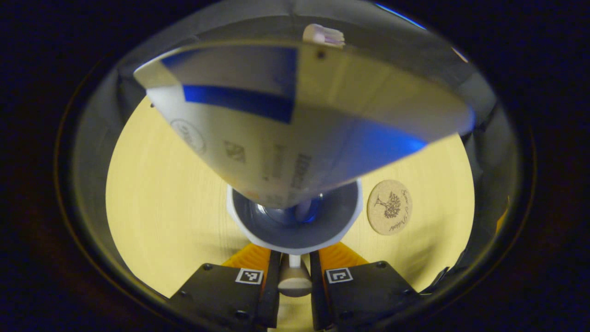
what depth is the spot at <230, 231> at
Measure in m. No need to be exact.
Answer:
Approximately 0.17 metres
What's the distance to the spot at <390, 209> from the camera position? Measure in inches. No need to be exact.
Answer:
Approximately 8 inches
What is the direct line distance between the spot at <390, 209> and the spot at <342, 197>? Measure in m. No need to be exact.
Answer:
Approximately 0.16 metres
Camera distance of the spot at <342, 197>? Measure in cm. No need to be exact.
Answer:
Approximately 11 centimetres
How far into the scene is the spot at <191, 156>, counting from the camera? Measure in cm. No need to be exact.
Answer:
Approximately 20 centimetres
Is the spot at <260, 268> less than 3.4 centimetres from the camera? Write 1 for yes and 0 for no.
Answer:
0
